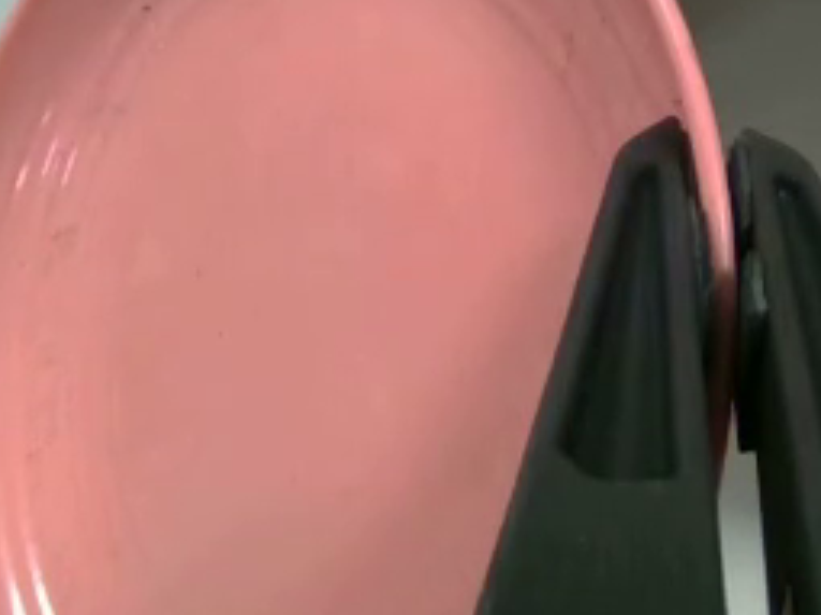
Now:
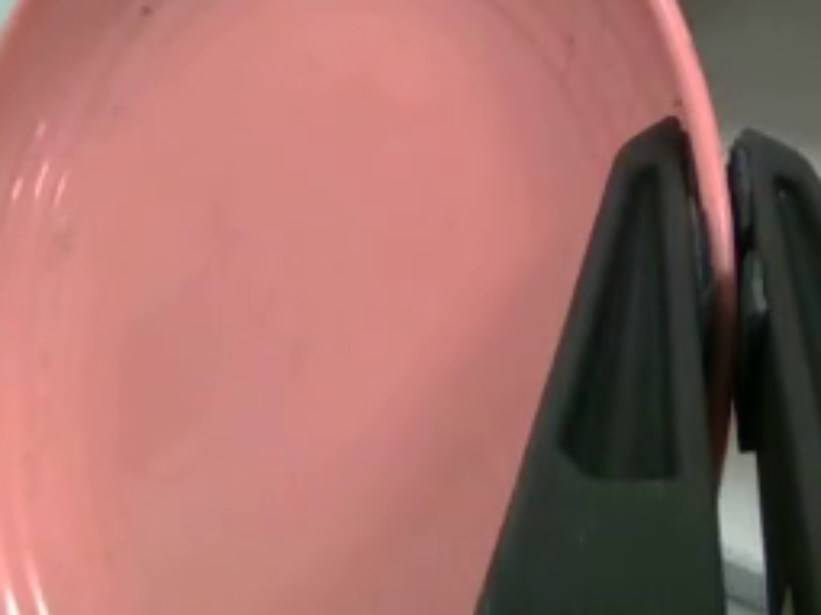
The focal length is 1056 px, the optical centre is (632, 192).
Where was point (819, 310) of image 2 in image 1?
on the gripper
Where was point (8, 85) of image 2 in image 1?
moved
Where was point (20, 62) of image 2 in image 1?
moved
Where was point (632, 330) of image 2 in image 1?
on the gripper
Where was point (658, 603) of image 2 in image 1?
on the gripper
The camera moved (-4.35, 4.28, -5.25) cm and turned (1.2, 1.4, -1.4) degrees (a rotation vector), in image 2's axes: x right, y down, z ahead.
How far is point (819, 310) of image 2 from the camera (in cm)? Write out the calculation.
In image 1: it moves with the camera, so can't triangulate
Depth ≈ 9.4 cm
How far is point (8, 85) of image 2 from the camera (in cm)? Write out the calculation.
In image 1: it moved, so can't triangulate
Depth ≈ 18.6 cm
